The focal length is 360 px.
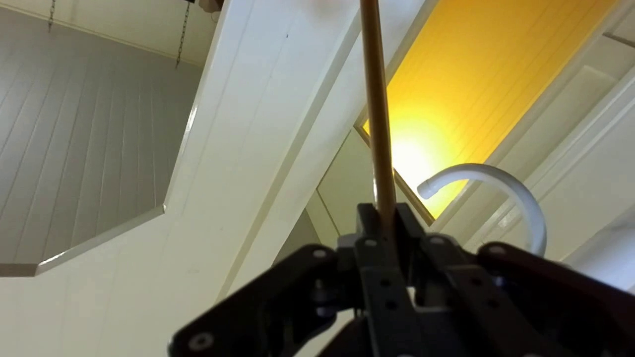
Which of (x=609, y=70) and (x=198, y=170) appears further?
(x=609, y=70)

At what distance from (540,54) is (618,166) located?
2.946 feet

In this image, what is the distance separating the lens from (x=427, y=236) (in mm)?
129

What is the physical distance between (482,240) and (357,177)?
0.791m

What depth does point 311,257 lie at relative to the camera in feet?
0.378

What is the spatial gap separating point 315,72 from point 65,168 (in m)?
1.662

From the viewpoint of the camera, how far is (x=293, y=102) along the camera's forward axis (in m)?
0.656

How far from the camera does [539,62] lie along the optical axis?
1683 mm

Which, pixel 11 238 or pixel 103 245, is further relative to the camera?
pixel 11 238

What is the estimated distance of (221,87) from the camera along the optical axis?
598 millimetres

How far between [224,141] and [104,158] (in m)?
1.593

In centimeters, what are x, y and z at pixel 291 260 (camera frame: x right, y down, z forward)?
(-0.9, 2.5, 11.5)

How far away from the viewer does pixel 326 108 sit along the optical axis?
26.13 inches

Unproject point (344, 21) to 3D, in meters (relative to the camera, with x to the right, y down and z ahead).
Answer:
(0.039, -0.255, 0.582)

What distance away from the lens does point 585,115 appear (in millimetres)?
1113

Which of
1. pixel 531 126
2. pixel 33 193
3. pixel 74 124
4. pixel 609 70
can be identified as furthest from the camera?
pixel 74 124

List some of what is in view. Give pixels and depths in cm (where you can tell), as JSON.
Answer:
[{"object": "coat rack", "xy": [532, 208], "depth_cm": 30.9}, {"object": "clothing hanger", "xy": [379, 119]}]

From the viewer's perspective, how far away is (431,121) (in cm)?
210.1
